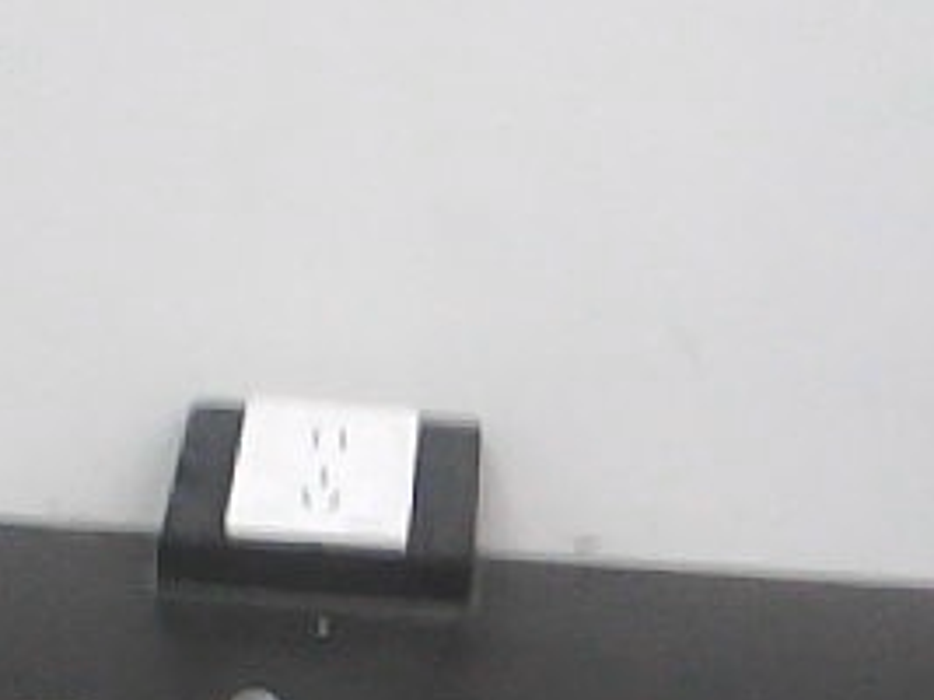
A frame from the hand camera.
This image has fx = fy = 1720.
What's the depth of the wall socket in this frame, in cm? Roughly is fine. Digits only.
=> 81
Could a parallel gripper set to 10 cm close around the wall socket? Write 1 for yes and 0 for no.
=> 1
